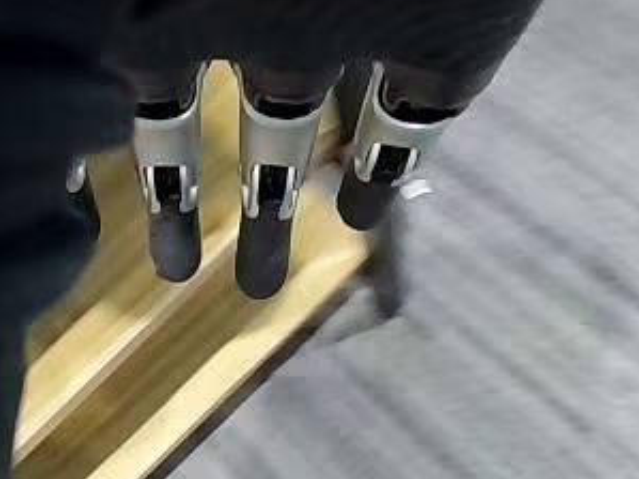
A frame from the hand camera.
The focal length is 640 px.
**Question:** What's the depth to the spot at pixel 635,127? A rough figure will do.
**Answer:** 61 cm

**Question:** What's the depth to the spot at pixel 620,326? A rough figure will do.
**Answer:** 55 cm

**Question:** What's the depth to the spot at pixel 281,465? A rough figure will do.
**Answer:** 54 cm

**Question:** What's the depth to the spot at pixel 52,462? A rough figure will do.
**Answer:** 47 cm

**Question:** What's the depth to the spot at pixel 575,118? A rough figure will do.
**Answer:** 62 cm

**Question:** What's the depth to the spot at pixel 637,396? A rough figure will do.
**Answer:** 53 cm

